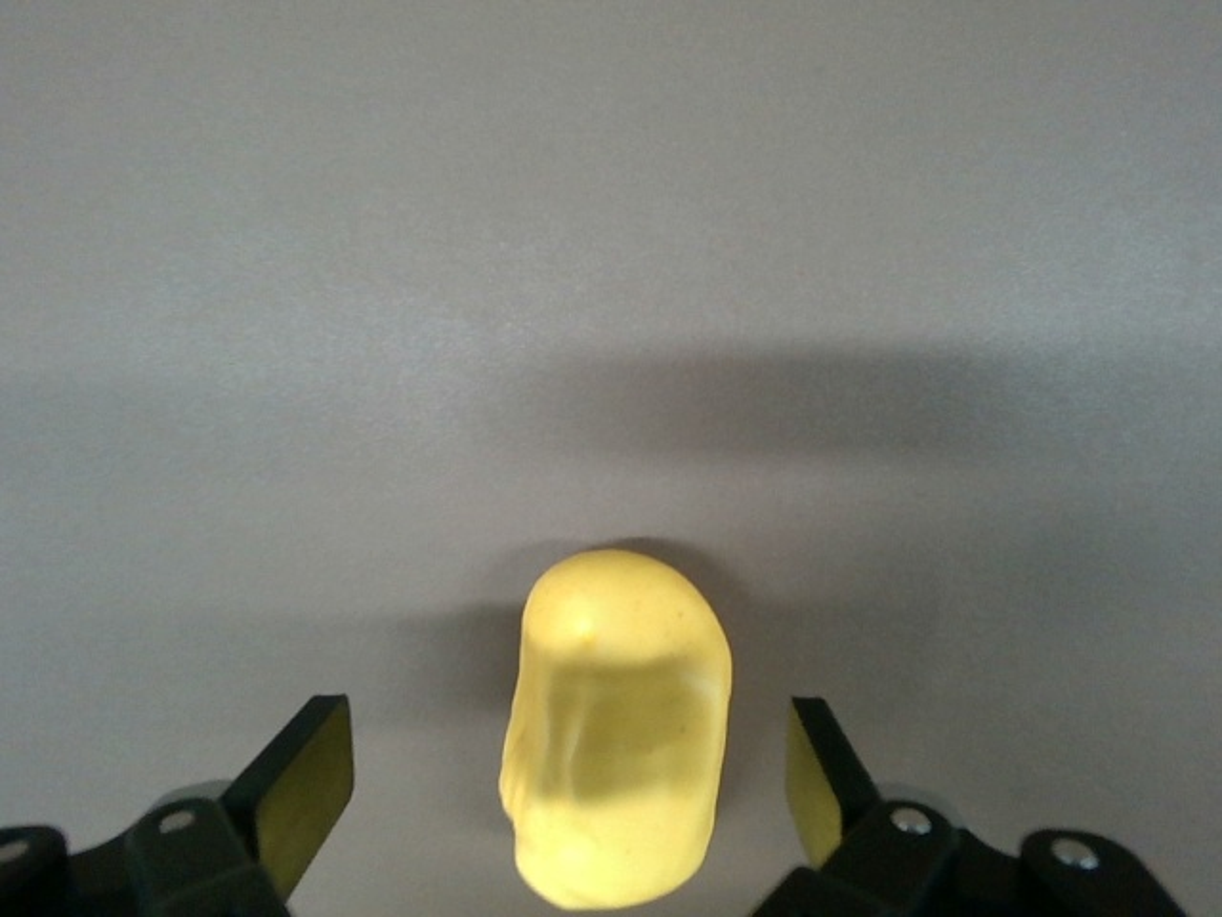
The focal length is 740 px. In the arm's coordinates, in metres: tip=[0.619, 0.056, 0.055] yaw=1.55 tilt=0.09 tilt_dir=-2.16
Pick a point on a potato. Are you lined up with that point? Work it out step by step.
Potato: pixel (615, 726)
Where the gripper would land: (572, 742)
Gap right in the picture ≈ 0.010 m
Gap up in the picture ≈ 0.003 m
Picture right, in the arm's axes = (cos(yaw), sin(yaw)) = (cos(1.55), sin(1.55)) = (0.021, 1.000)
Picture up, in the arm's axes = (-sin(yaw), cos(yaw)) = (-1.000, 0.021)
Move = gap right × picture right + gap up × picture up = 0.010 × (0.021, 1.000) + 0.003 × (-1.000, 0.021) = (-0.003, 0.010) m
Goal = tip + move = (0.619, 0.056) + (-0.003, 0.010) = (0.616, 0.066) m
Distance to move = √((-0.003)² + 0.010²) = 0.010 m
Lined up (within 0.02 m)? 0.010 < 0.02, so yes
